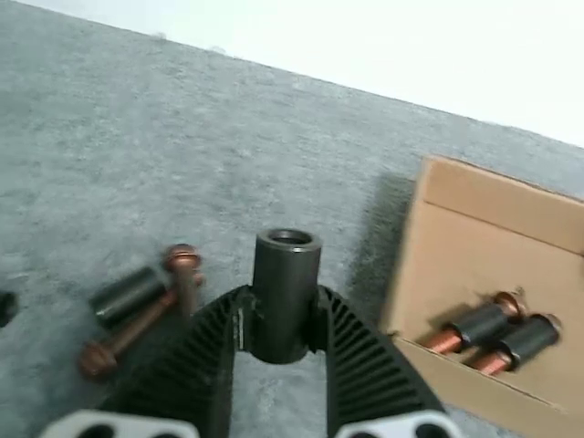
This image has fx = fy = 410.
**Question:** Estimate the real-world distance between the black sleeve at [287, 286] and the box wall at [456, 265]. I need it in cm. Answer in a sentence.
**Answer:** Measured point to point, the black sleeve at [287, 286] and the box wall at [456, 265] are 18.9 centimetres apart.

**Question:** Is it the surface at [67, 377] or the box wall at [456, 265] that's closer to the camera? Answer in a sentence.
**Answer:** Depth-wise, of the surface at [67, 377] and the box wall at [456, 265], the nearer is the surface at [67, 377].

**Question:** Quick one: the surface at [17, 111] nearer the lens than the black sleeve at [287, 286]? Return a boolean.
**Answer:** False

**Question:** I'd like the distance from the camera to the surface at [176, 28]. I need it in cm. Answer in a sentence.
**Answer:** The estimated depth of the surface at [176, 28] from the camera is 43.5 centimetres.

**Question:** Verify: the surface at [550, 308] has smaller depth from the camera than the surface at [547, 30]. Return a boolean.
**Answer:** True

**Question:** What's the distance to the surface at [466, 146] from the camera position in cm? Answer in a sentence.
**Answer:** From where the picture was taken, the surface at [466, 146] is about 38.6 centimetres away.

